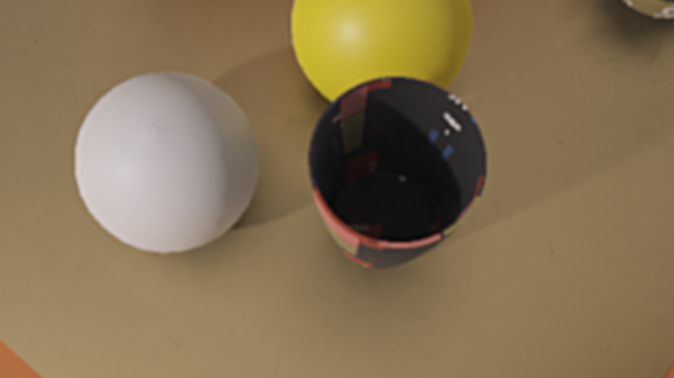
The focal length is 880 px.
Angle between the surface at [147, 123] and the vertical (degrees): 82°
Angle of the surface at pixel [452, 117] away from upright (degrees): 3°
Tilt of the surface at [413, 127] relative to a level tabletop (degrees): 84°
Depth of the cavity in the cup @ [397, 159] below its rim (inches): 2.9 inches
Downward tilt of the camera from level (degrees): 75°
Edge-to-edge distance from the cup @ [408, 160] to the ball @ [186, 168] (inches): 0.9 inches
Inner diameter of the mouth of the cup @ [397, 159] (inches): 2.0 inches
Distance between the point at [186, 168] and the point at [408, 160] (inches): 3.4 inches
